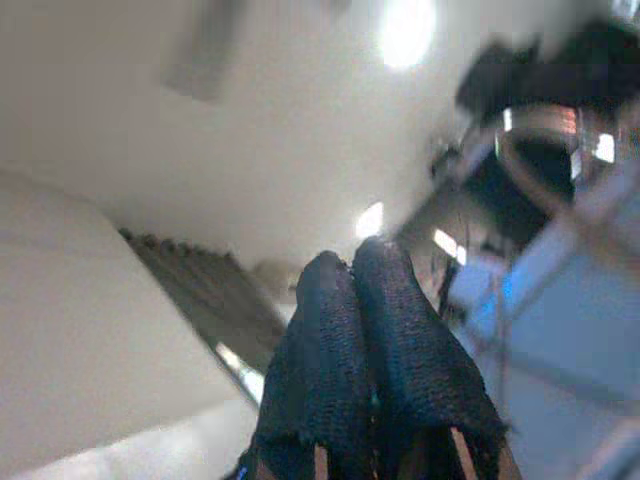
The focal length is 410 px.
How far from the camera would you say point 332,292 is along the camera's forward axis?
72mm

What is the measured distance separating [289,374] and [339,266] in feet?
0.091

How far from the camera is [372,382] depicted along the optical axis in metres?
0.064

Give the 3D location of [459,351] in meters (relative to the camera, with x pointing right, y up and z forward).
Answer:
(0.022, -0.018, 0.065)

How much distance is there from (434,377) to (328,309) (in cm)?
2.0

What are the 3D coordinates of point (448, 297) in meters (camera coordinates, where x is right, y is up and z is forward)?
(0.164, -0.074, 0.523)

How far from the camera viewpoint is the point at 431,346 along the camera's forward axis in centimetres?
6.3

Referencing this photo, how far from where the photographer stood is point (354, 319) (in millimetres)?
69

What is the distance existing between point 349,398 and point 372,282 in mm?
26

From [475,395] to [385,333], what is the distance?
0.016 metres

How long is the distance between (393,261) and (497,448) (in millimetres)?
38

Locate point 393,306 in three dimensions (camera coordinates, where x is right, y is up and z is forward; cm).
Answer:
(1.2, -1.1, 7.0)

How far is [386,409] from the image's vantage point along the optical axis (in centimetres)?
6.0

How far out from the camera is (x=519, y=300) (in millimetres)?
499

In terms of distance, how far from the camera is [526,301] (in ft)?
1.659

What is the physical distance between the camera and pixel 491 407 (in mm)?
59

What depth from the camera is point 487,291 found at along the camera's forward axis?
0.488 m
